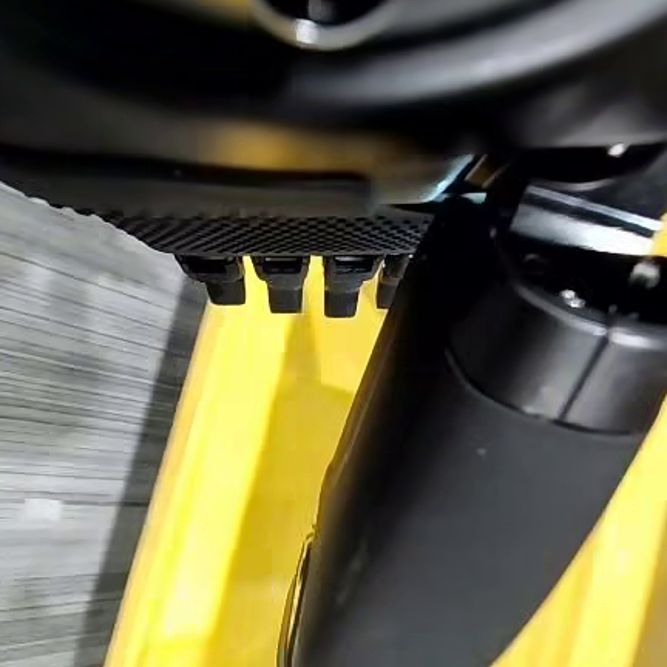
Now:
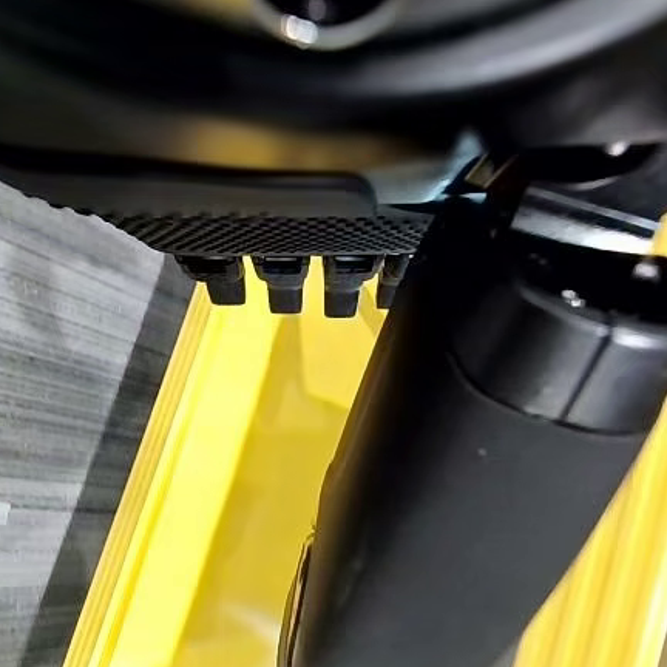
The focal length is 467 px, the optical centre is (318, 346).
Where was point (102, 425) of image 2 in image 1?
[141, 426]
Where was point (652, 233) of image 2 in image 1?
on the gripper
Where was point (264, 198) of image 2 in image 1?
on the gripper
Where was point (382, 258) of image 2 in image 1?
on the gripper
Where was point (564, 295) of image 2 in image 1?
on the gripper
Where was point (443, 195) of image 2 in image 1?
on the gripper
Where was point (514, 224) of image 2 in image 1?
on the gripper
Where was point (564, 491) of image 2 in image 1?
on the gripper
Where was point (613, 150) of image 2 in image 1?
on the gripper
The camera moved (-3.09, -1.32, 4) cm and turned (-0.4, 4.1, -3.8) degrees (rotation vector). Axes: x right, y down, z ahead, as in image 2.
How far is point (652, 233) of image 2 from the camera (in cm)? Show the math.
Match in image 1: it moves with the camera, so can't triangulate
Depth ≈ 6.3 cm
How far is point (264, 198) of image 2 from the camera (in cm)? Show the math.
Match in image 1: it moves with the camera, so can't triangulate
Depth ≈ 6.8 cm
